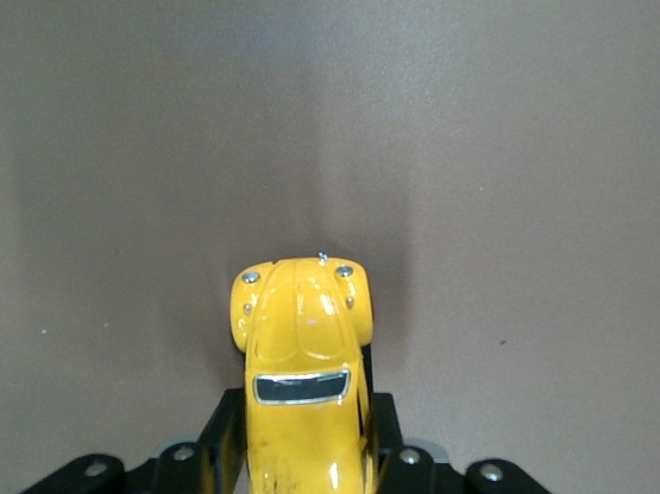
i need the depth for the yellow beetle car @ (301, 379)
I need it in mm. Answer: 134 millimeters
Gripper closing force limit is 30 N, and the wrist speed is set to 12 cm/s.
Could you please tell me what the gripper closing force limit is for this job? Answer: The gripper closing force limit is 30 N.
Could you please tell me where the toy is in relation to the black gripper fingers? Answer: The toy is between the two black gripper fingers.
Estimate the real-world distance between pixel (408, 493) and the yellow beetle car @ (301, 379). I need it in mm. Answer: 46 millimeters
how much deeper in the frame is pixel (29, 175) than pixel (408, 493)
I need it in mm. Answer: 65 millimeters
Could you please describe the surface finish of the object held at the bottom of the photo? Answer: Smooth and glossy
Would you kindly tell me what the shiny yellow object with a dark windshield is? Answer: A toy car
